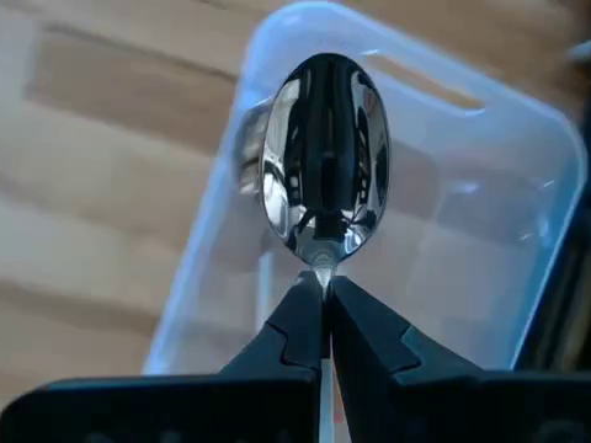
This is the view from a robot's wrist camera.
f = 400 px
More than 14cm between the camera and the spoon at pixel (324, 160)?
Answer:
no
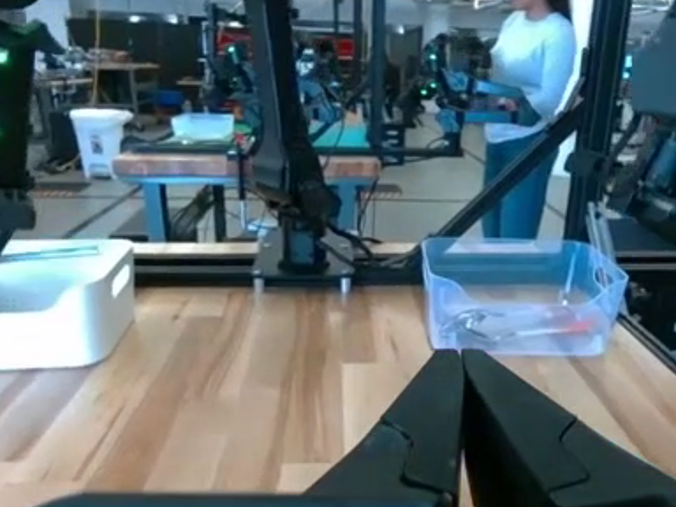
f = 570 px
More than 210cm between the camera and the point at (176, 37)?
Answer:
yes
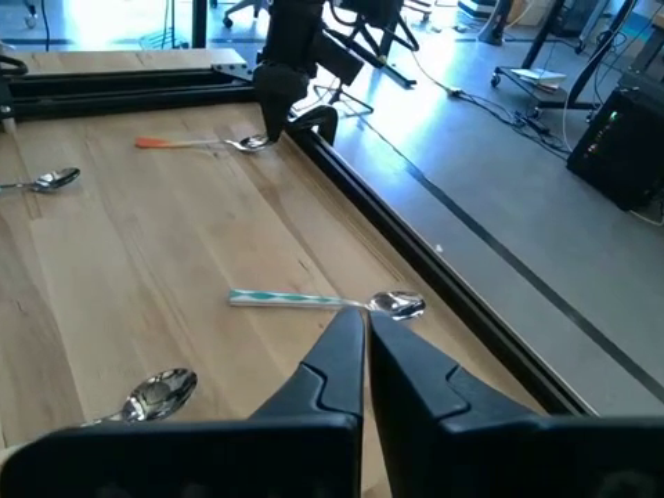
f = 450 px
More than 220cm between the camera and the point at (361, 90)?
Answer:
yes
